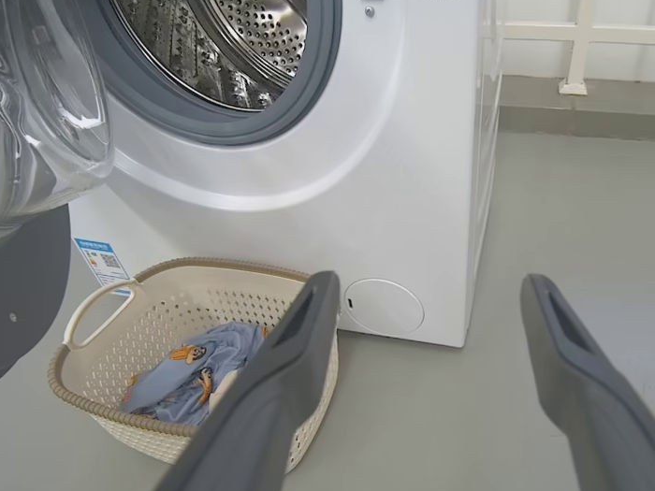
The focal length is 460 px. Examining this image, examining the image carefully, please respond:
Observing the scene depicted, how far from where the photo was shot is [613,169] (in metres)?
0.905

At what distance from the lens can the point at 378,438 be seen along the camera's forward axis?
537 millimetres

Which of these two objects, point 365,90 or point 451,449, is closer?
point 365,90

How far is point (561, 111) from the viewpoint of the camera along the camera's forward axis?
96.7 cm

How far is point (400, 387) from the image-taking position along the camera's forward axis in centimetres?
58.3

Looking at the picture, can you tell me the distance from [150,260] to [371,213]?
353 millimetres

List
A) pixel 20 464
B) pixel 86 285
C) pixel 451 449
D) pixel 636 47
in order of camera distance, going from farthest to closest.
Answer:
pixel 636 47 > pixel 86 285 > pixel 20 464 > pixel 451 449

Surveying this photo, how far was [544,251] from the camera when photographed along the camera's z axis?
0.739 metres

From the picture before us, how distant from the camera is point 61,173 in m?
0.351

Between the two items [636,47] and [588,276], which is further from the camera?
[636,47]

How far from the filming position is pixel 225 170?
55.9 centimetres

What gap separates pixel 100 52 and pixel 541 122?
882mm

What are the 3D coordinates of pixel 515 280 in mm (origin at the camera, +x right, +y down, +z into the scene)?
(290, 55, 693)

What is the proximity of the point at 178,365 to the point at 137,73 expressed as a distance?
0.331 metres

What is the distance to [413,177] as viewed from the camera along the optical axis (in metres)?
0.444

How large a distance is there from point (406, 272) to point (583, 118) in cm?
73.3

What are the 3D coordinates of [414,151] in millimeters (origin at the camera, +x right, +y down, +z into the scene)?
(80, -89, 426)

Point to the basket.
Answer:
(97, 315)
